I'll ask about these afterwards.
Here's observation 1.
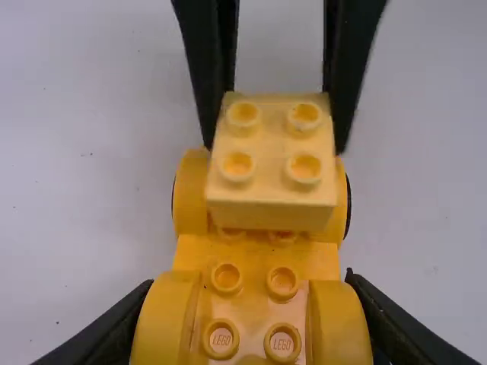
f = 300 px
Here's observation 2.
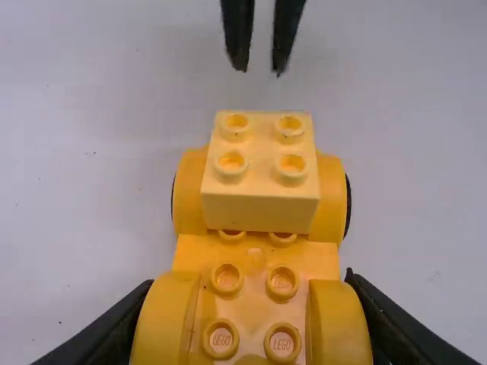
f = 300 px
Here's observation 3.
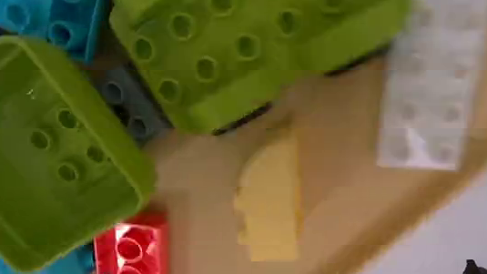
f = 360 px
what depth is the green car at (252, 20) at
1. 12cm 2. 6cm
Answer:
1
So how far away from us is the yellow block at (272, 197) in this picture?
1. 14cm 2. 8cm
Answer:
1
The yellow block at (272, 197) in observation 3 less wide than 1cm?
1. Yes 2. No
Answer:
2
